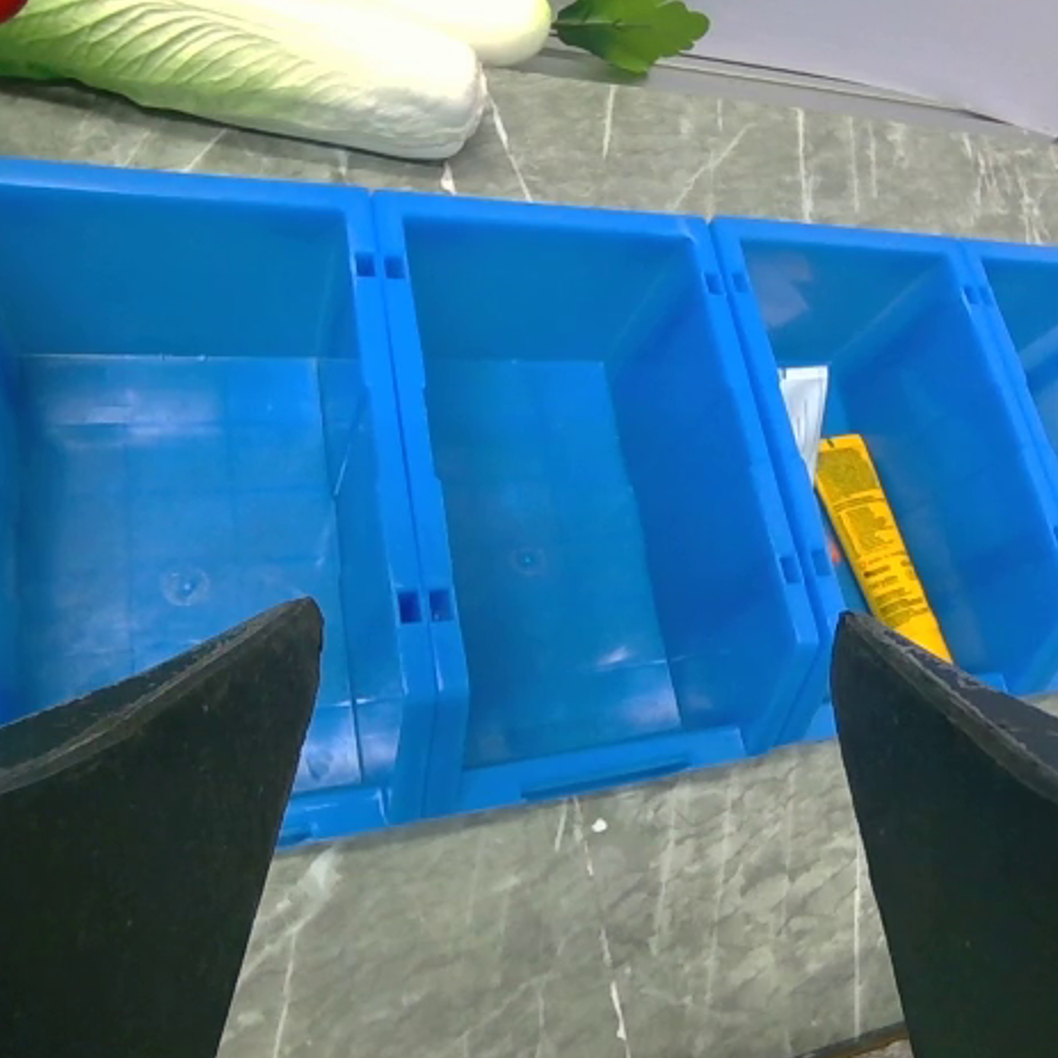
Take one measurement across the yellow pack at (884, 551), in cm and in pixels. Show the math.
True size ≈ 3.3 cm
Edge pixels: (850, 565), (903, 544)
Size in pixels = sqrt((903 - 850)^2 + (565 - 544)^2) = 57 px
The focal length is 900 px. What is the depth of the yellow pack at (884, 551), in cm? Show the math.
Distance = focal length * true size / size in pixels = 900 * 3.3 / 57 = 52.1 cm
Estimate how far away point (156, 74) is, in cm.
41.9
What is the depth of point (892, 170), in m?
0.66
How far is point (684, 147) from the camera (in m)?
0.59
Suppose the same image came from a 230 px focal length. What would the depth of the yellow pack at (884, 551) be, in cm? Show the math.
Distance = focal length * true size / size in pixels = 230 * 3.3 / 57 = 13.3 cm
